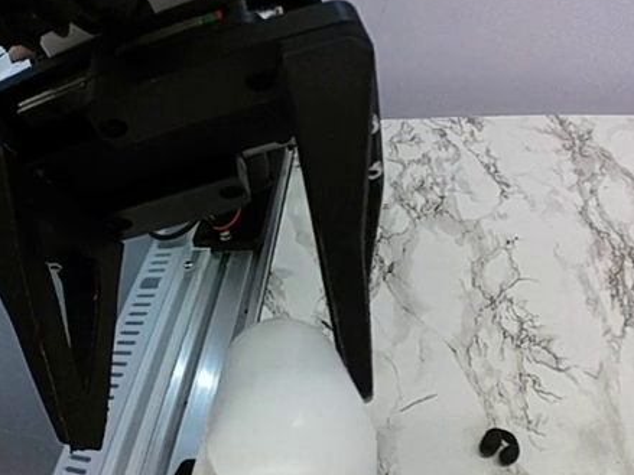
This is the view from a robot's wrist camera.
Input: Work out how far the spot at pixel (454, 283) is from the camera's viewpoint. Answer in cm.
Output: 40.2 cm.
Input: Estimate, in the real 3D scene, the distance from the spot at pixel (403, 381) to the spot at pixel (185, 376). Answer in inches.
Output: 6.4 in.
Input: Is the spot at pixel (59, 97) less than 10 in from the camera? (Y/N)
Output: Y.
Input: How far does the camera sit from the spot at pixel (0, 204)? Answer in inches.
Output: 4.1 in.
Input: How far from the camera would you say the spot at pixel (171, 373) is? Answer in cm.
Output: 36.1 cm.
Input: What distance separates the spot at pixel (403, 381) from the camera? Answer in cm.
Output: 33.5 cm.
